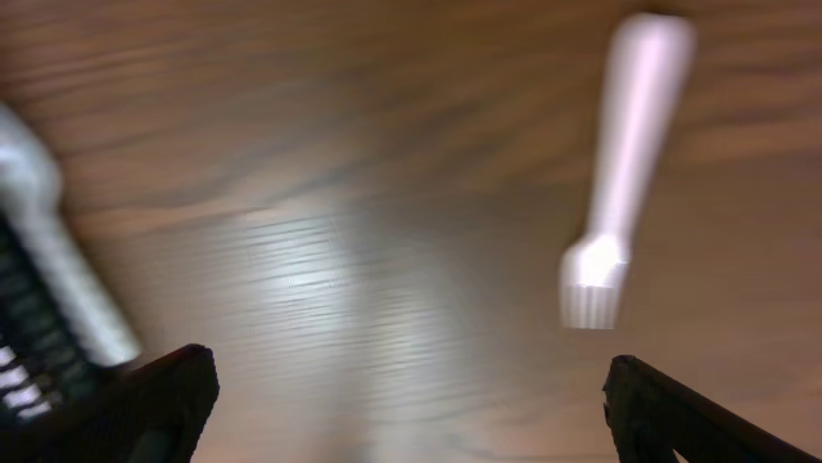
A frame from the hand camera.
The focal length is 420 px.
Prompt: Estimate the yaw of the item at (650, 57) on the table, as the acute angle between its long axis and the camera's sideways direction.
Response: 89 deg

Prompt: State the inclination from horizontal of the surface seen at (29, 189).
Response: 11 deg

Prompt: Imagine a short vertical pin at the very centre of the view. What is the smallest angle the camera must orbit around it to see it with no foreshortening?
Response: 64 deg

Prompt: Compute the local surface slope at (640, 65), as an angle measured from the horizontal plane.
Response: 6 deg

